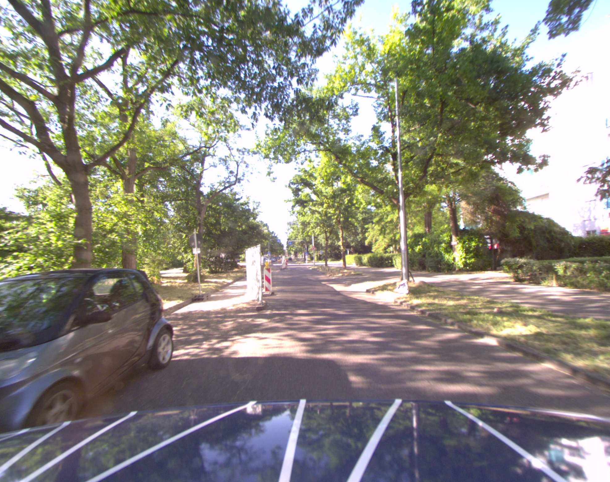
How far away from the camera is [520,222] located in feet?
54.9

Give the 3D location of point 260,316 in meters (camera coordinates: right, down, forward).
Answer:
(-1.30, 2.22, 8.09)

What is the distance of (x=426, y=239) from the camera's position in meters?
21.1

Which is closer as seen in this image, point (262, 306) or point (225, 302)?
point (262, 306)

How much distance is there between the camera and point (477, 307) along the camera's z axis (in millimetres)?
8117

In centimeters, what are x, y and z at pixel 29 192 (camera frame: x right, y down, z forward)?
(-2134, -374, 2203)

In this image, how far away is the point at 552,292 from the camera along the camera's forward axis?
1013cm

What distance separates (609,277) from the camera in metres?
9.23

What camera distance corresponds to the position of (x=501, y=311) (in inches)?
298

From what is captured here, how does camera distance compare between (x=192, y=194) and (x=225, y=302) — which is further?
(x=192, y=194)

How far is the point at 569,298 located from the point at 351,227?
3111cm

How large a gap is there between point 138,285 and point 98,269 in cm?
593

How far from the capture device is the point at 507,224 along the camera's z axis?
54.0 ft

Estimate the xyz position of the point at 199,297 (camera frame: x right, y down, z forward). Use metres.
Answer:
(-4.74, 2.52, 12.46)

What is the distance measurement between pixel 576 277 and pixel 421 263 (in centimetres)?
1133

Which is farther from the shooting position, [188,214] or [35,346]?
[188,214]

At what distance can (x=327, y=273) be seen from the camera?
26.0 meters

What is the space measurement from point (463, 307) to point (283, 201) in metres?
20.4

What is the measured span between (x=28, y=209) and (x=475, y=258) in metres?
33.1

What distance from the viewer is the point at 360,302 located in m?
10.2

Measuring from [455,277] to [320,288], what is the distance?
8.04m

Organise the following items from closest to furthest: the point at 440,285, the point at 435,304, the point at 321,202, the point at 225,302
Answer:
the point at 435,304 < the point at 225,302 < the point at 440,285 < the point at 321,202

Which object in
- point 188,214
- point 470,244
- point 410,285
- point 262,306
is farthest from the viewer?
point 188,214
